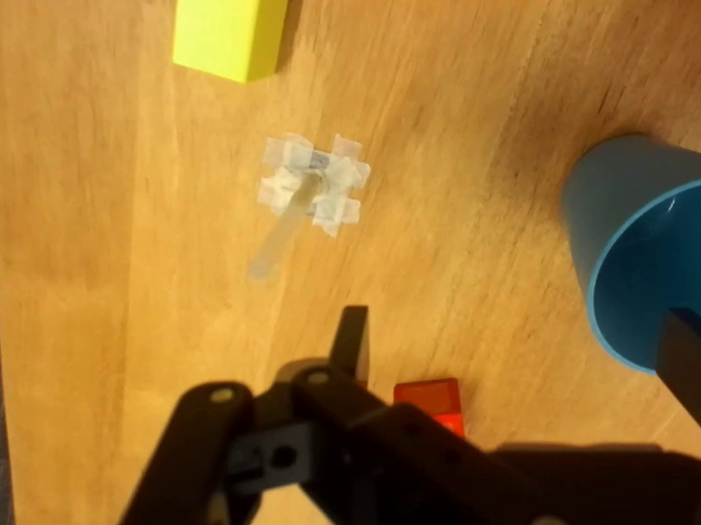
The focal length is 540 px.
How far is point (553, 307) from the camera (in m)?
0.283
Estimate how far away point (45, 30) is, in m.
0.219
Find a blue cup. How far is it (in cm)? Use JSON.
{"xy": [698, 236], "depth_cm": 23.3}
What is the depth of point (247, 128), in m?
0.239
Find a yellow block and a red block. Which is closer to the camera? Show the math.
Yellow block: pixel (229, 24), depth ≈ 19.1 cm
Red block: pixel (432, 394), depth ≈ 29.6 cm
Compare the depths: 19.1 < 29.6
Closer: yellow block
